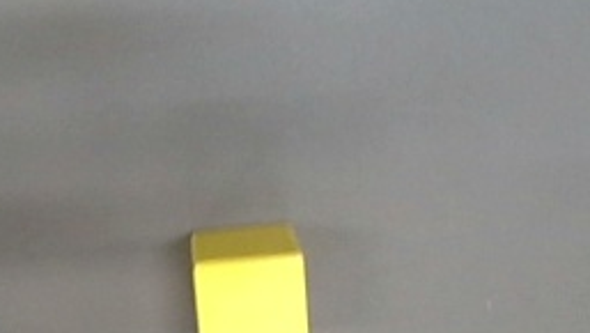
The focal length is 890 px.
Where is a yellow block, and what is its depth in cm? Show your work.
Location: (246, 267)
Endpoints: (195, 299), (307, 291)
Apparent size = √((307 - 195)² + (299 - 291)²) = 112 px
True size ≈ 5.0 cm
Distance from the camera = focal length × true size / apparent size = 890 × 5.0 / 112 = 39.7 cm
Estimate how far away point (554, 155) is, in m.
0.43
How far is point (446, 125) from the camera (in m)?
0.43
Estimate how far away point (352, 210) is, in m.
0.44
